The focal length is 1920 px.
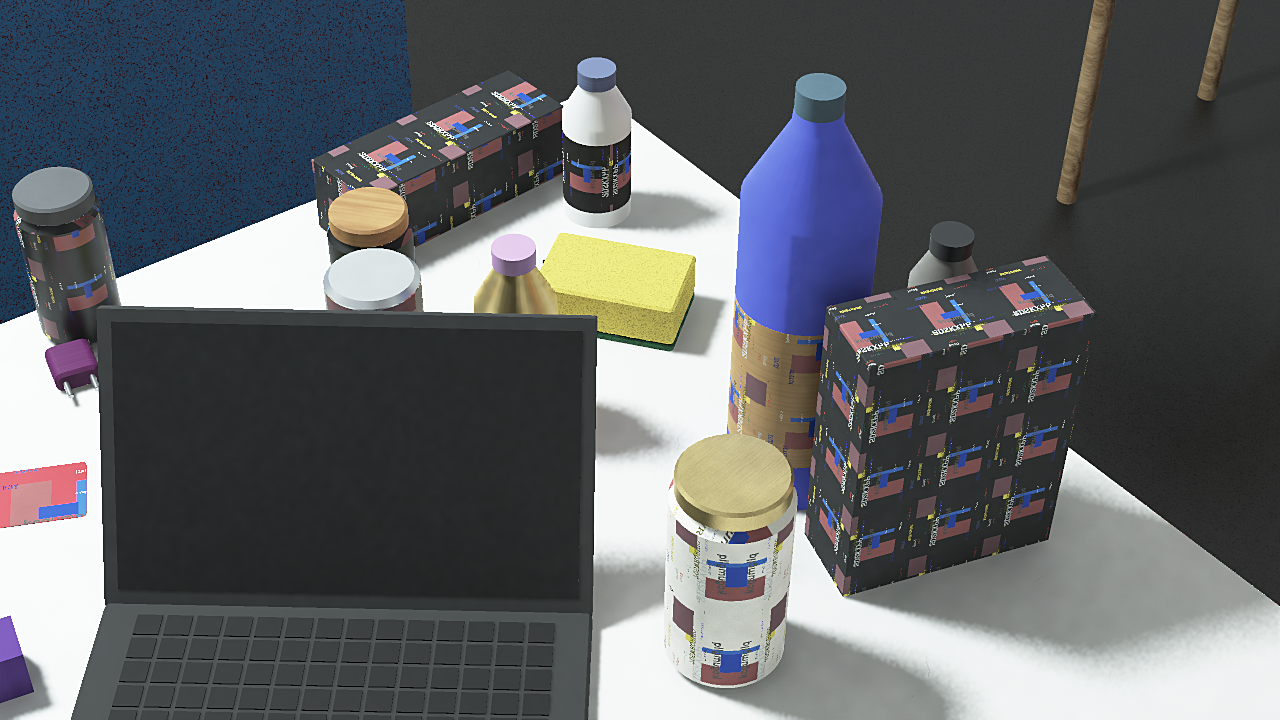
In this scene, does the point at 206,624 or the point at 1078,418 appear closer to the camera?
the point at 206,624

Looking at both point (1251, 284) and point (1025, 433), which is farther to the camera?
point (1251, 284)

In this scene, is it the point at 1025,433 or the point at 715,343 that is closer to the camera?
the point at 1025,433

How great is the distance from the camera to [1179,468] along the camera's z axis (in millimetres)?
2330

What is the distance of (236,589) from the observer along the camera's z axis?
1216 mm

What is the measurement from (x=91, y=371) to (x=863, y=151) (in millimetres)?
1650

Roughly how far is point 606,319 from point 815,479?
25.2 cm

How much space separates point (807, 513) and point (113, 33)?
878 millimetres

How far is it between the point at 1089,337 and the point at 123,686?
2.051 ft

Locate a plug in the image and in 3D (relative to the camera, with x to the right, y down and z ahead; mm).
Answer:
(72, 365), at (-409, 4, 1384)

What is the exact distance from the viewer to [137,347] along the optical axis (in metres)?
1.191

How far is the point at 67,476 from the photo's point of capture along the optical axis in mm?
1320

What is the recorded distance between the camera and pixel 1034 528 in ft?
4.177

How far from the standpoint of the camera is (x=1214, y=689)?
46.94 inches

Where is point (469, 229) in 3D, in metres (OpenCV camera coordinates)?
(-0.137, -0.105, 1.542)

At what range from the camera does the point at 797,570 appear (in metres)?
1.264

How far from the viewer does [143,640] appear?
1.194 metres

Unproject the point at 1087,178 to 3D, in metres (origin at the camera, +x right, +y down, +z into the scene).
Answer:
(0.650, -0.264, 2.789)
